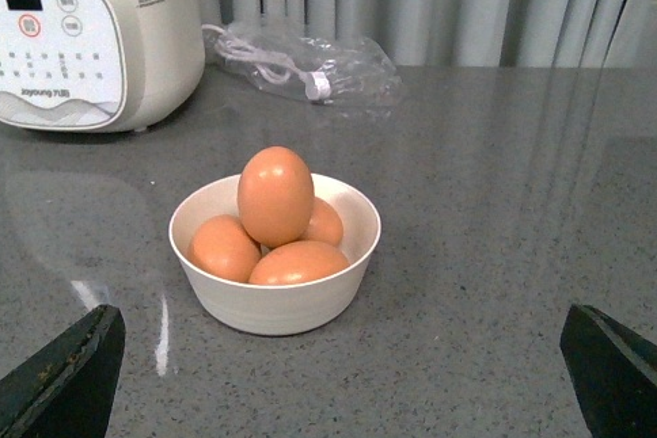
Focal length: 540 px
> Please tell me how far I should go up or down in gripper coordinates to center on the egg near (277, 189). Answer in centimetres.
6.7 cm down
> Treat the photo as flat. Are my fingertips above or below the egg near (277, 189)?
below
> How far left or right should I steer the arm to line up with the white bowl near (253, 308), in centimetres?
2.6 cm left
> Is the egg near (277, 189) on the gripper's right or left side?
left
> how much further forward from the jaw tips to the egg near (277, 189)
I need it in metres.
0.172 m
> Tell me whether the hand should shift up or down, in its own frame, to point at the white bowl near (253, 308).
down
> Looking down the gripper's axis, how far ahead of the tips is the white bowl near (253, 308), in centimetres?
12.9 cm
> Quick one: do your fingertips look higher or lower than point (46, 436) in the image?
higher
